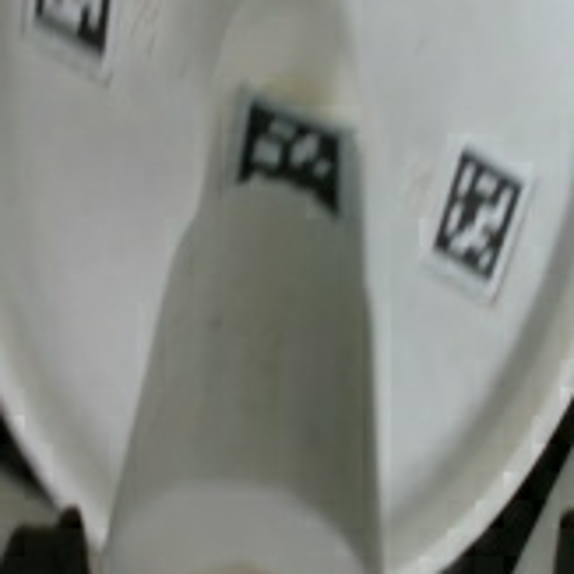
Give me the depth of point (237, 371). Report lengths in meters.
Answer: around 0.080 meters
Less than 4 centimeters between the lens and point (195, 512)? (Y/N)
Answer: N
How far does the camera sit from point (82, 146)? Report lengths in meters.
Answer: around 0.169 meters
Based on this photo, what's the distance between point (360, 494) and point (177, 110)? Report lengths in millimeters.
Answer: around 108 millimeters
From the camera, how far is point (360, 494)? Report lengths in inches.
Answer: around 3.1 inches
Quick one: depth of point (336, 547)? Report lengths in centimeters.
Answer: around 7.4 centimeters
